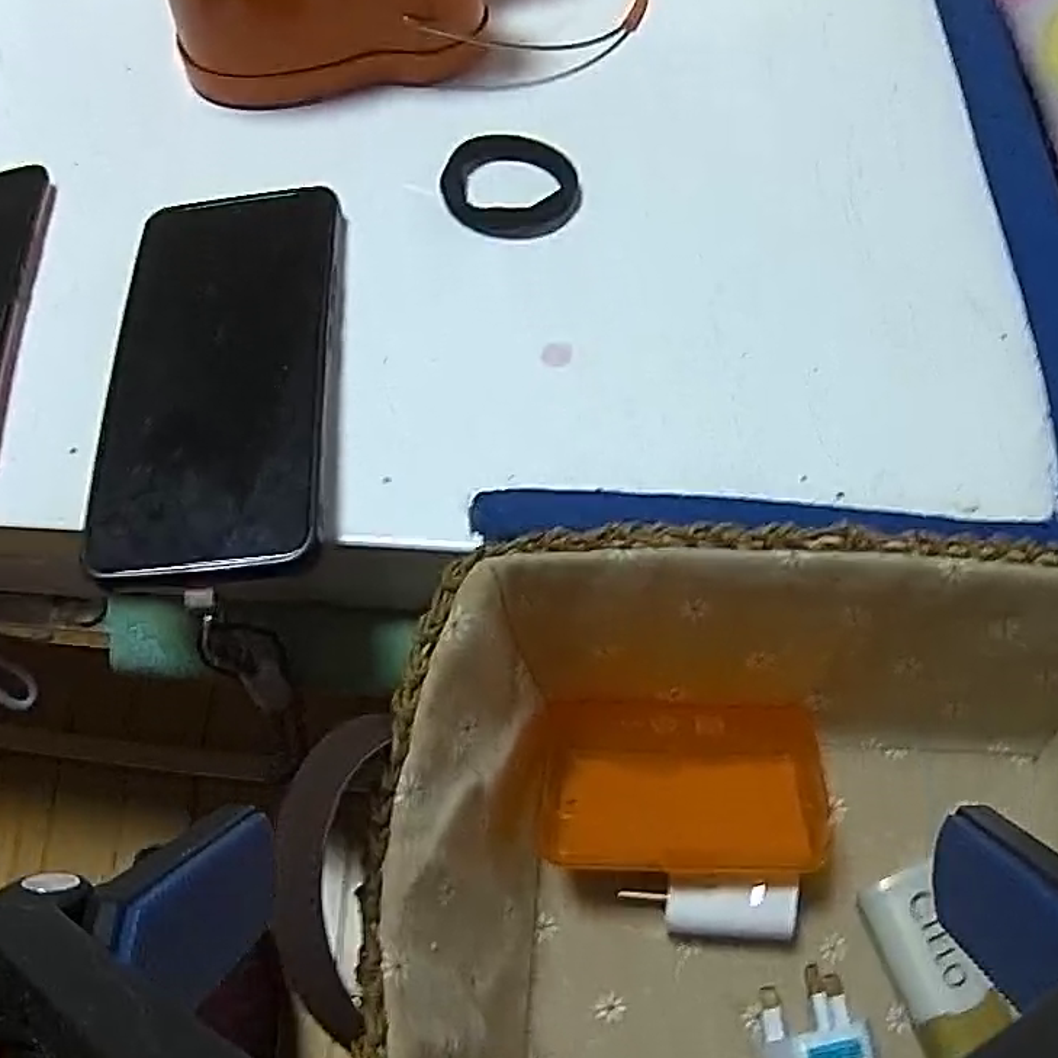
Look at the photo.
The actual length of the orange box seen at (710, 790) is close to 3.5 inches.
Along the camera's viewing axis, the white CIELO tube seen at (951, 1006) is 11.9 inches out.
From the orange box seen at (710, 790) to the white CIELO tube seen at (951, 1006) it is 4.0 inches.
